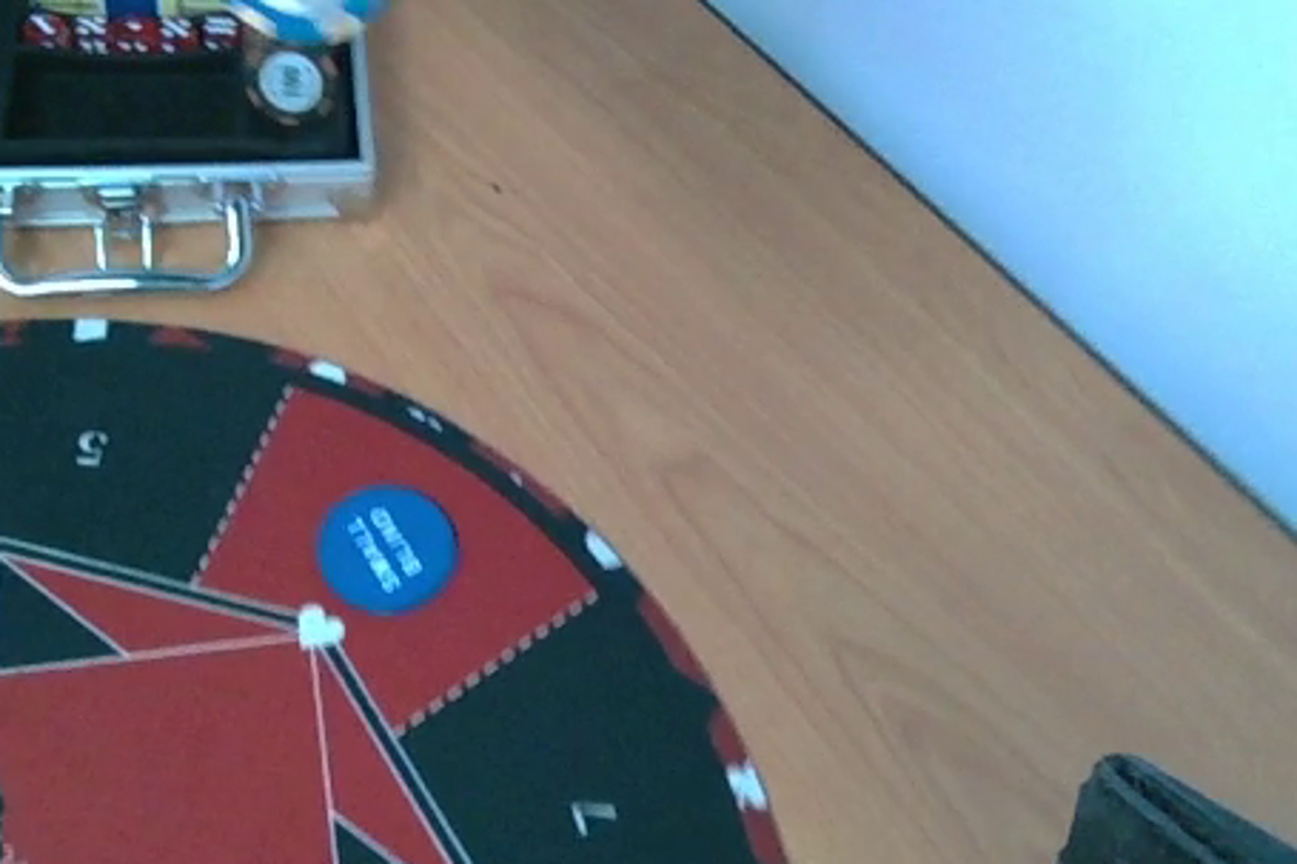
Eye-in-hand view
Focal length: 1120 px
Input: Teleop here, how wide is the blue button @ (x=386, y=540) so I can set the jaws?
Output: 47 mm
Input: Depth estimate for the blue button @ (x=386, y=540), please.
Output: 400 mm
